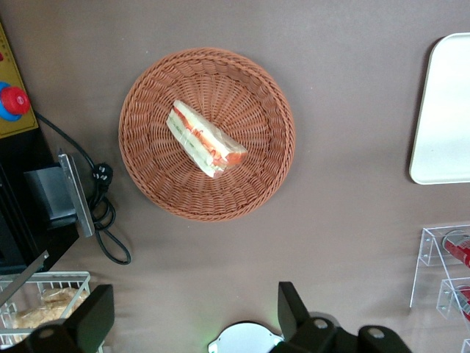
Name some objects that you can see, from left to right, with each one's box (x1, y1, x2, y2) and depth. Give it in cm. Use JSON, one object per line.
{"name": "red emergency stop button", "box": [0, 86, 30, 115], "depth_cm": 42.0}
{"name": "white wire basket", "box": [0, 271, 90, 349], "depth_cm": 61.9}
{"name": "packaged bread", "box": [10, 288, 88, 329], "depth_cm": 58.8}
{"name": "round wicker basket", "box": [119, 48, 294, 221], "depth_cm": 47.5}
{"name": "wrapped sandwich", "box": [167, 100, 247, 178], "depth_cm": 42.6}
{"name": "white tray", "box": [410, 33, 470, 185], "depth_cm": 51.7}
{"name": "clear acrylic rack", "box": [410, 225, 470, 353], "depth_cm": 61.5}

